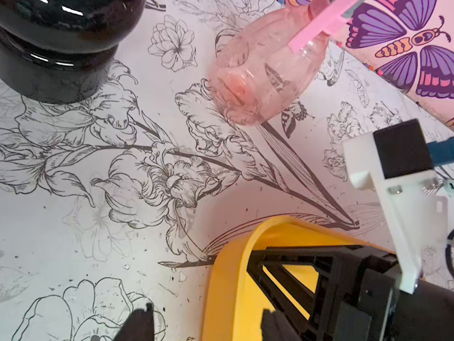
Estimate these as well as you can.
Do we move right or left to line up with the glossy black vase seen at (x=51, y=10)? left
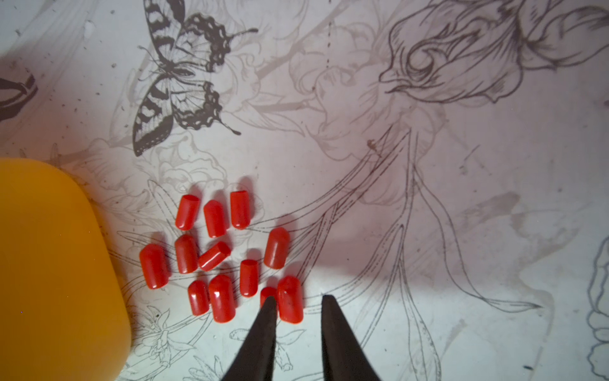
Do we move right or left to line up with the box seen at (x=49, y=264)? left
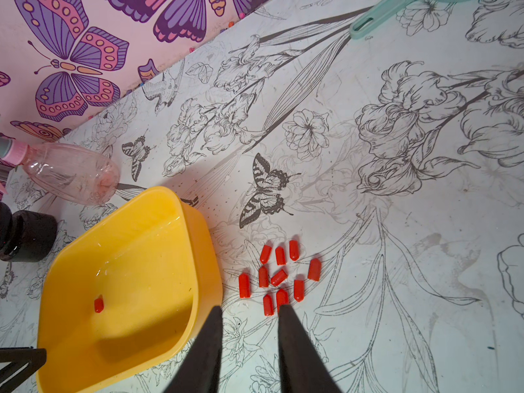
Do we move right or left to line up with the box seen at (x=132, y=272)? left
